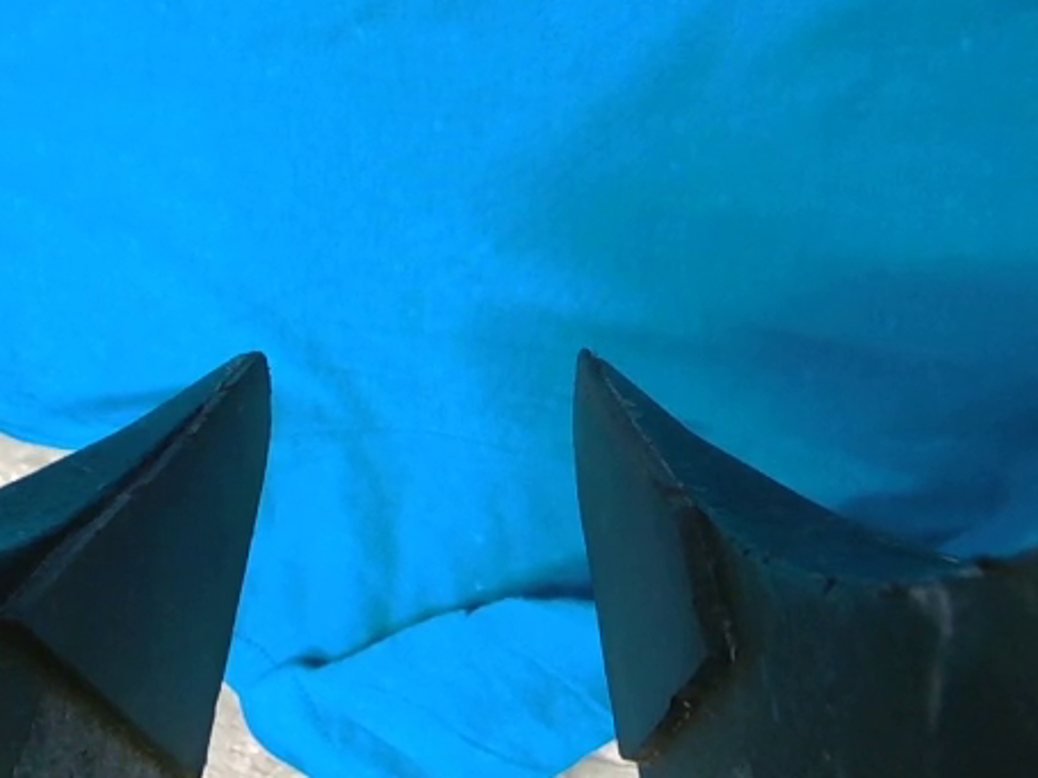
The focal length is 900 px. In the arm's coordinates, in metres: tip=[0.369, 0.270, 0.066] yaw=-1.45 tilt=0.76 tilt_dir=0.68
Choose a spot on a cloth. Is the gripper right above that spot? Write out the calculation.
Cloth: at (418, 65)
Where the gripper would land: (531, 302)
Error right in the image ≈ -0.026 m
Error up in the image ≈ 0.050 m
Image right, in the arm's axes = (cos(yaw), sin(yaw)) = (cos(-1.45), sin(-1.45)) = (0.121, -0.993)
Image up, in the arm's axes = (-sin(yaw), cos(yaw)) = (0.993, 0.121)
Move = error right * image right + error up * image up = -0.026 * (0.121, -0.993) + 0.050 * (0.993, 0.121) = (0.047, 0.032) m
New position = tip + move = (0.369, 0.270) + (0.047, 0.032) = (0.416, 0.302) m
Length of the move = sqrt(0.047^2 + 0.032^2) = 0.057 m
Lined up (within 0.02 m)? 0.057 >= 0.02, so no
